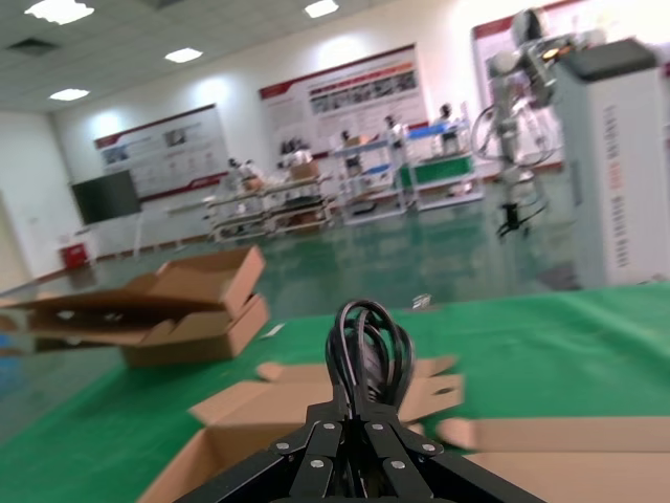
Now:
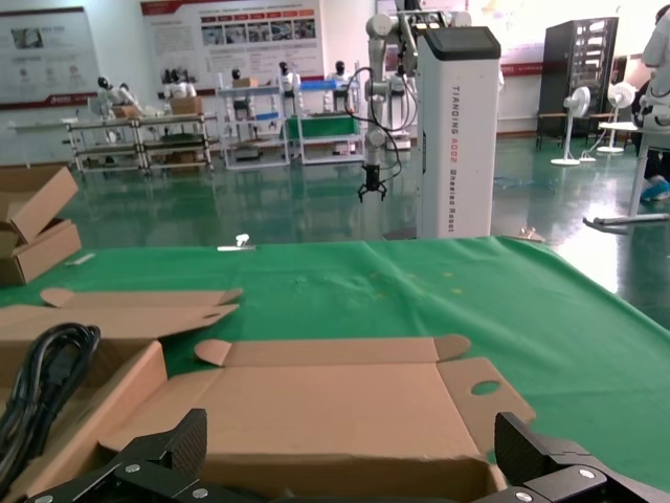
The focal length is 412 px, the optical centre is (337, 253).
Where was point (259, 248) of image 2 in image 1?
[447, 309]
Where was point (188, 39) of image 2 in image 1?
[300, 112]
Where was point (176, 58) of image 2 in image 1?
[290, 130]
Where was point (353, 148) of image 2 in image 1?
[468, 187]
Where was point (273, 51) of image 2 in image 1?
[377, 108]
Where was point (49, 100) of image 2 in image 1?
[191, 184]
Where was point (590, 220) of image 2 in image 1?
out of view
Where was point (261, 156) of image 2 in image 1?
[376, 208]
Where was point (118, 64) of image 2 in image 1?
[244, 144]
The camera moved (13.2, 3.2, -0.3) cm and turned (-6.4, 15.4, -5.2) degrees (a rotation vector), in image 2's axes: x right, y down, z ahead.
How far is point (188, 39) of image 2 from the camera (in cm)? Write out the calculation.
Same point in image 1: (300, 112)
Lens distortion: small
Without the rotation = (300, 112) rotated by (6.4, -15.4, 5.2) degrees = (195, 39)
Parallax in x = 195 − 188 = 7 px, too small to triangulate
Depth ≈ 624.4 cm
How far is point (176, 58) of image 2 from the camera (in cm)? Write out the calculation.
Same point in image 1: (290, 130)
Lens distortion: small
Without the rotation = (290, 130) rotated by (6.4, -15.4, 5.2) degrees = (182, 58)
Parallax in x = 182 − 176 = 6 px, too small to triangulate
Depth ≈ 629.6 cm
